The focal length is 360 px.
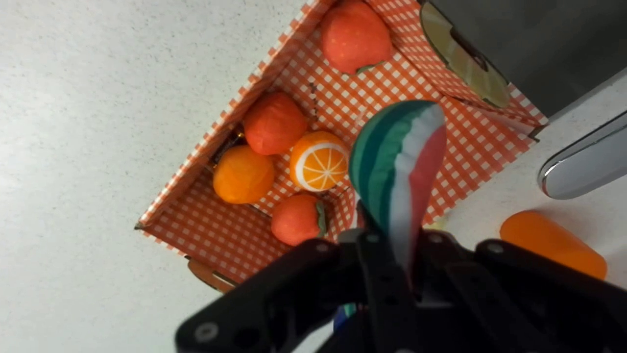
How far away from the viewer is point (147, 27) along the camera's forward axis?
307 millimetres

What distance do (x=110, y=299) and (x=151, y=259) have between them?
100mm

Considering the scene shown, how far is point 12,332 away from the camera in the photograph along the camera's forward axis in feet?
1.674

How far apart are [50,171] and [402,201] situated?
1.299 feet

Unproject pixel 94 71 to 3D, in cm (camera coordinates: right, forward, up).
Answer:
(-20.0, 32.6, 9.6)

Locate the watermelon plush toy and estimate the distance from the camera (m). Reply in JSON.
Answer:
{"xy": [399, 162], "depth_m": 0.134}

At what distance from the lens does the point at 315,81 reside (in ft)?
1.061

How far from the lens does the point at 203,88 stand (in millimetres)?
334

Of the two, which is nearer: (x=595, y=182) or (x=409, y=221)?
(x=409, y=221)

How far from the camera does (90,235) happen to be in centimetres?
42.2

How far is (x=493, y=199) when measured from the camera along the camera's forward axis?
0.397m

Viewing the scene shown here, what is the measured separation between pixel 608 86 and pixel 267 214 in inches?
13.85

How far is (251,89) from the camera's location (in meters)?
0.240

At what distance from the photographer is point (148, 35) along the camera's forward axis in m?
0.310

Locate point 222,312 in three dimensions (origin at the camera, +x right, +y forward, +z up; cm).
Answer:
(-2.4, 9.1, -3.4)

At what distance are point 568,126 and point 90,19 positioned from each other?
0.449m

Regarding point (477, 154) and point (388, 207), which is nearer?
point (388, 207)

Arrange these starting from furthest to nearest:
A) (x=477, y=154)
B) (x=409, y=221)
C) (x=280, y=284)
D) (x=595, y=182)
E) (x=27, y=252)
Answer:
(x=27, y=252)
(x=595, y=182)
(x=477, y=154)
(x=409, y=221)
(x=280, y=284)

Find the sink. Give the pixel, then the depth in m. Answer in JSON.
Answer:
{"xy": [548, 44], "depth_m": 0.319}
